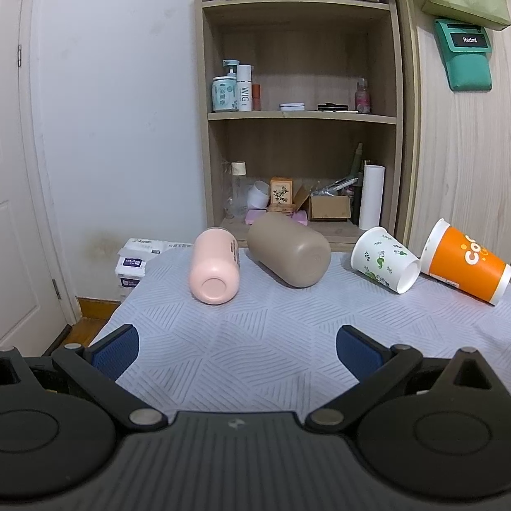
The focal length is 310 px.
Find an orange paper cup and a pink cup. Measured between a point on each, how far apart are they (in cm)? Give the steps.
Orange paper cup: at (464, 260), depth ~ 32.7 cm
Pink cup: at (215, 264), depth ~ 34.6 cm
Difference across the image ~ 32.7 cm
Depth difference = 34.6 - 32.7 = 1.9 cm
Straight-line distance = sqrt(difference across the image**2 + depth difference**2) = sqrt(32.7**2 + 1.9**2) = 32.8 cm
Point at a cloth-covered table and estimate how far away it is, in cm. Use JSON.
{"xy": [252, 338], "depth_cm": 30.3}
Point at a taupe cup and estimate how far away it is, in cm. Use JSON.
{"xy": [288, 250], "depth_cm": 36.8}
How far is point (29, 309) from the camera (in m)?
1.122
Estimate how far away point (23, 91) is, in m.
0.946
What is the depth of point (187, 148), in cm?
107.6
